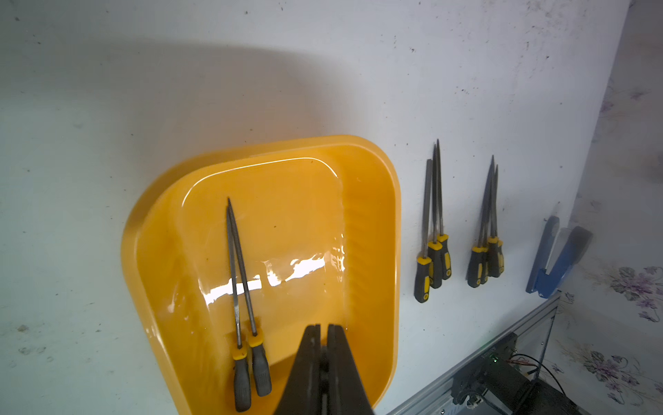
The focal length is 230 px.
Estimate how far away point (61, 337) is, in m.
0.15
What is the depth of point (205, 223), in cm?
17.5
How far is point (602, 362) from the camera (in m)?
0.57
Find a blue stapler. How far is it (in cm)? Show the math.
Pixel: (551, 267)
Opposite edges: (541, 296), (569, 229)
Apparent span = √((569 − 541)² + (296 − 229)²) = 73 px
True span ≈ 13.9 cm
Distance = focal length × true span / apparent span = 230 × 13.9 / 73 = 43.8 cm
